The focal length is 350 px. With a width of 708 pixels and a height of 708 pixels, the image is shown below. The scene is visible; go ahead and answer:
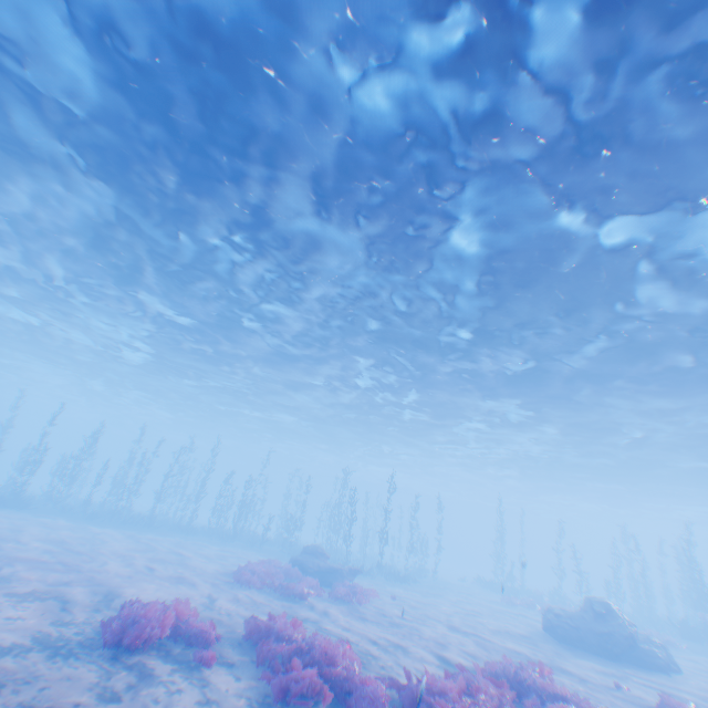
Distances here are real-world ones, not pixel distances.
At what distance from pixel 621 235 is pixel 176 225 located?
630 inches

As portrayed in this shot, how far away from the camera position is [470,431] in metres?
32.7

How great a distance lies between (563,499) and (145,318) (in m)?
62.9

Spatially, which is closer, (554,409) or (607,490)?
(554,409)

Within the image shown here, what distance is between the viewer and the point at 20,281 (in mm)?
21672

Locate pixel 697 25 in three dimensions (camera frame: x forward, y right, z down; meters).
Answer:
(6.68, 6.48, -6.19)

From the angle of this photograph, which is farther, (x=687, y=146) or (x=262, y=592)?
(x=262, y=592)

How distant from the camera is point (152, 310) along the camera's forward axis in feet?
71.9

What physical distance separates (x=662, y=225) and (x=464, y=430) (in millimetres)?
24826

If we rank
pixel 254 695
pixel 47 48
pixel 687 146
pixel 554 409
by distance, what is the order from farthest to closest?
pixel 554 409, pixel 47 48, pixel 687 146, pixel 254 695

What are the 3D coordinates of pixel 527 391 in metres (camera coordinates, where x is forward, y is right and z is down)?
(22.52, 11.01, 2.36)

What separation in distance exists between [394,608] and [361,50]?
825 inches

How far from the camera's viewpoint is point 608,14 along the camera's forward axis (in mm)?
6758

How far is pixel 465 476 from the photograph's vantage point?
53719 millimetres

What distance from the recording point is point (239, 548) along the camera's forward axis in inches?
1072

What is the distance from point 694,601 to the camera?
2647cm

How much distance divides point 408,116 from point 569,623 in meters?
22.6

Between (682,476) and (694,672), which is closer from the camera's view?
(694,672)

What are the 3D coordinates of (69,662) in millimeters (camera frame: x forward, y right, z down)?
(6582, -5296, 5728)

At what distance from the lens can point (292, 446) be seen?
58.0 metres

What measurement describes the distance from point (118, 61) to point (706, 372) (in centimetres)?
2566

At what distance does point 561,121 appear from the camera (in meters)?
8.52

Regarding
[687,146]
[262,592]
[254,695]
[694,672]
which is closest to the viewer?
[254,695]
